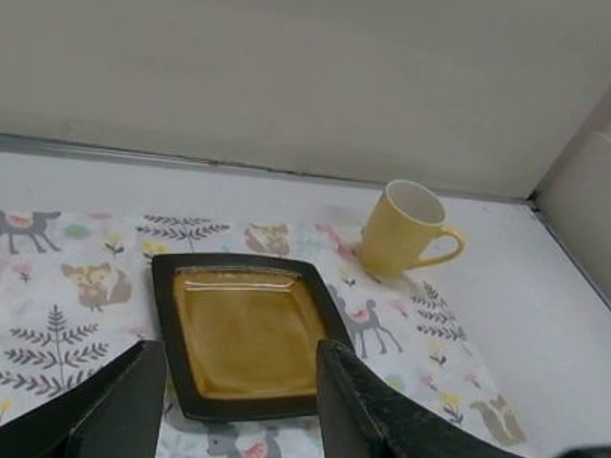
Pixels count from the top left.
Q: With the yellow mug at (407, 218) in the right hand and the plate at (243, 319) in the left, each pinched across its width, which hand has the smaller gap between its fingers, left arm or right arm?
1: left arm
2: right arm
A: 2
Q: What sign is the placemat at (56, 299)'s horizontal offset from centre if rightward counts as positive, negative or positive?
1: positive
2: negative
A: 2
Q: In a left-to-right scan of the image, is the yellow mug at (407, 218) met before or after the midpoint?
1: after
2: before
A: 1
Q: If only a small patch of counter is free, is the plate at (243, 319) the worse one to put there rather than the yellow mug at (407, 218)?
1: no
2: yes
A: 2
